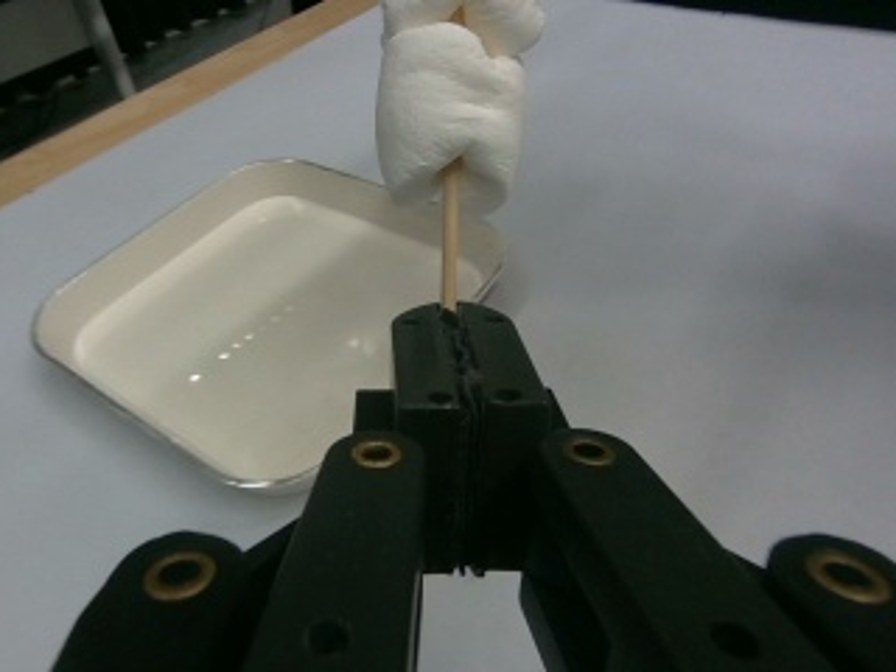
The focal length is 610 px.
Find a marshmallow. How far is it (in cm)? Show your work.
Location: (449, 96)
Endpoints: (379, 108), (519, 123)
Apparent span = sqrt((519 - 379)**2 + (123 - 108)**2) = 141 px
Real span ~ 3.4 cm
Distance from the camera = focal length * real span / apparent span = 610 * 3.4 / 141 = 14.7 cm
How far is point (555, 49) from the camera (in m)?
0.413
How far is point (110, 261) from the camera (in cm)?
26.3
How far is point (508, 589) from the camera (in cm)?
17.1
